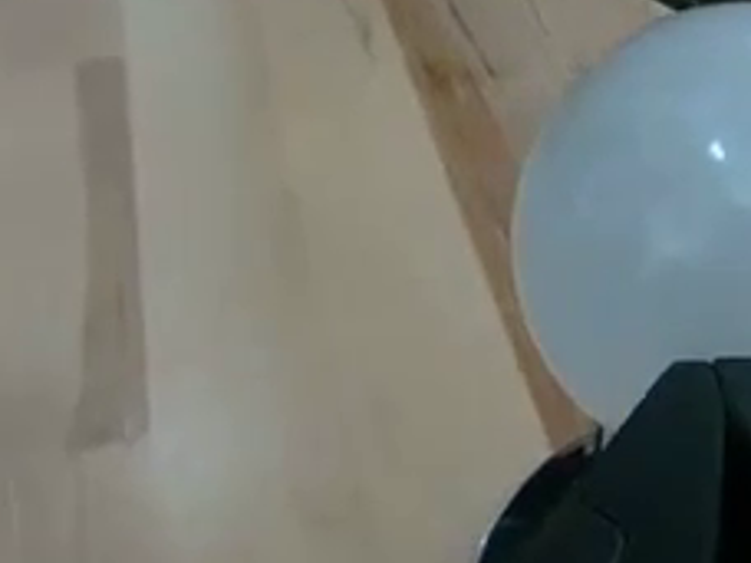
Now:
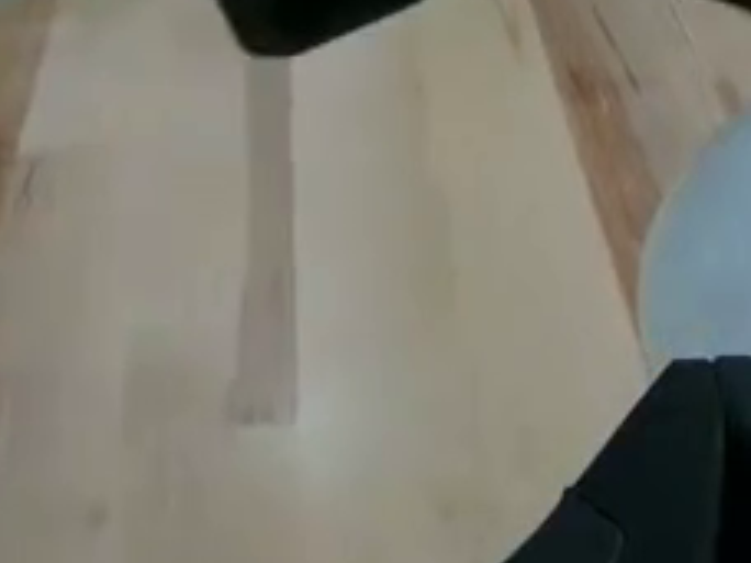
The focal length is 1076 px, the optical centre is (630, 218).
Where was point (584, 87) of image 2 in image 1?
[440, 79]
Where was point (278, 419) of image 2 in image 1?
[128, 437]
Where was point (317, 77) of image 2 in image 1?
[156, 80]
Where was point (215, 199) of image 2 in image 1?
[49, 215]
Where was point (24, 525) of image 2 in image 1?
out of view
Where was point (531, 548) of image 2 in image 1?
on the gripper
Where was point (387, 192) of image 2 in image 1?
[235, 196]
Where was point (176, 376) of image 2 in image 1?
[13, 405]
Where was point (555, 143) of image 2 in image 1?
[410, 134]
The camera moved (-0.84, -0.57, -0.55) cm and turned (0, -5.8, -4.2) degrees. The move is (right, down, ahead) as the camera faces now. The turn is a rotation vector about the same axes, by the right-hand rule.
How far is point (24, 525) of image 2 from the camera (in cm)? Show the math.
In image 1: out of view, so can't triangulate
Depth ~ 25.7 cm
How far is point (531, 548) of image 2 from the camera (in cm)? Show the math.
In image 1: it moves with the camera, so can't triangulate
Depth ~ 6.7 cm
